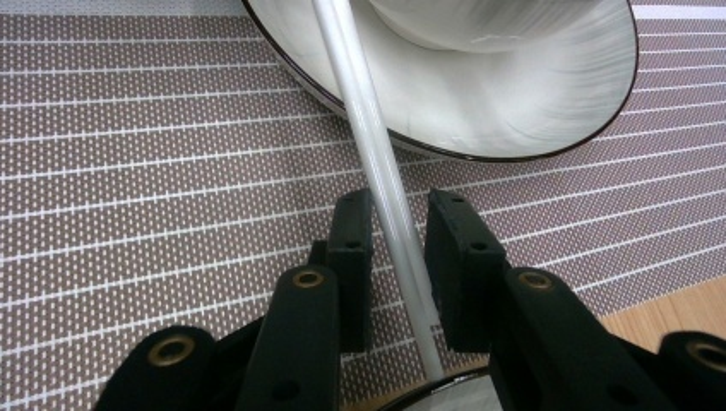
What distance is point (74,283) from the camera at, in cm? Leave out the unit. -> 10.7
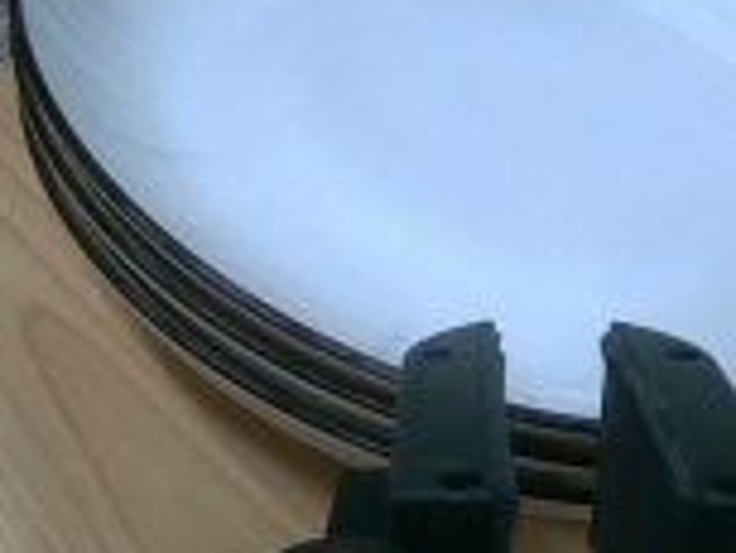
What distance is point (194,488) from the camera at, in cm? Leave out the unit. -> 15.9
